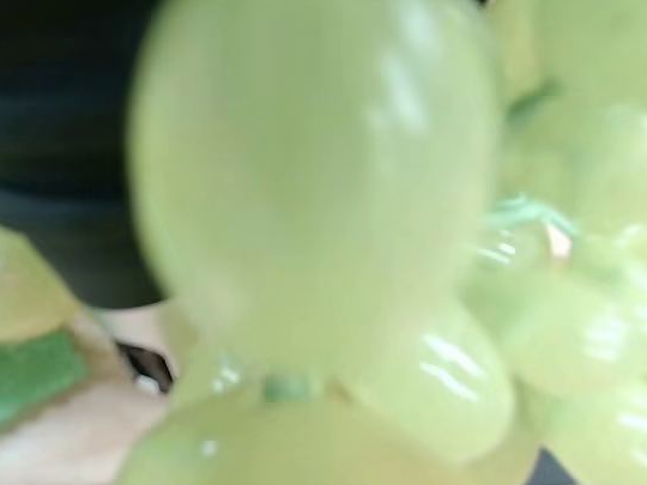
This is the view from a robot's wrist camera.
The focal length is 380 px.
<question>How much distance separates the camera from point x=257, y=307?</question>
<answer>6.3 cm</answer>
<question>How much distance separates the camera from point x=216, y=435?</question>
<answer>6.2 cm</answer>
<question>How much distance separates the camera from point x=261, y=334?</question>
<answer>6.6 cm</answer>
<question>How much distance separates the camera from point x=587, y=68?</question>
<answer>7.2 cm</answer>
